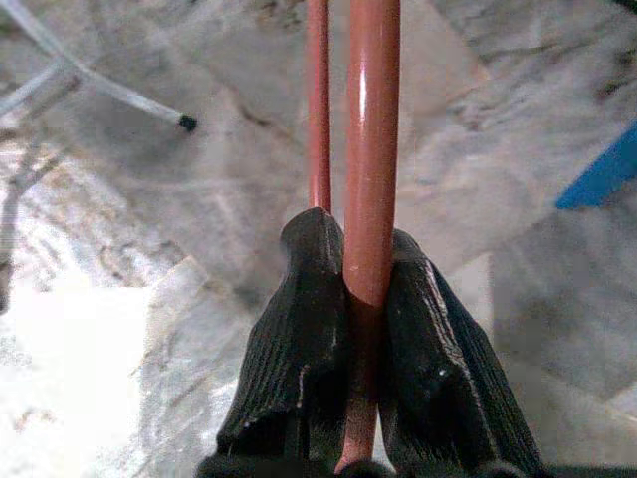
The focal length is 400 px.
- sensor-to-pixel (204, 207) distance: 0.75 meters.
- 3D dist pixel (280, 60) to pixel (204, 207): 0.35 meters.
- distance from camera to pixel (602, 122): 0.79 meters.
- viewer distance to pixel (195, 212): 0.75 meters.
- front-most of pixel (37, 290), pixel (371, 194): Pixel (371, 194).
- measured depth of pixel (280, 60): 0.84 meters.
